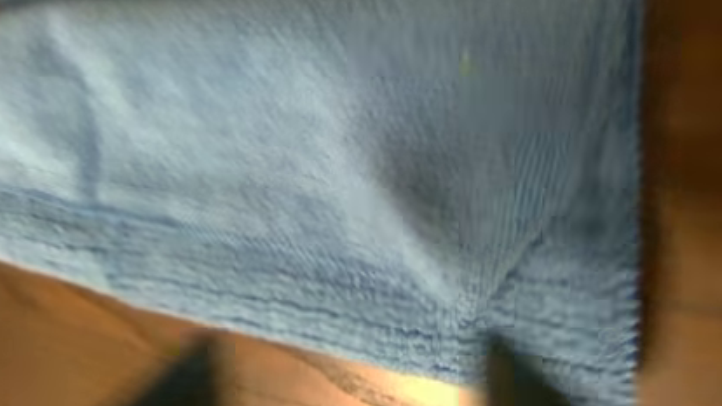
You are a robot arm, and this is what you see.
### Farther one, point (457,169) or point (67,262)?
Point (67,262) lies farther out.

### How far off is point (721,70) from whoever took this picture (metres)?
0.108 meters or so.

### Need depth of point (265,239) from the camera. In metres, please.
It's roughly 0.160 meters from the lens.

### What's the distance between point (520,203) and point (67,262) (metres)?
The distance is about 0.166 meters.

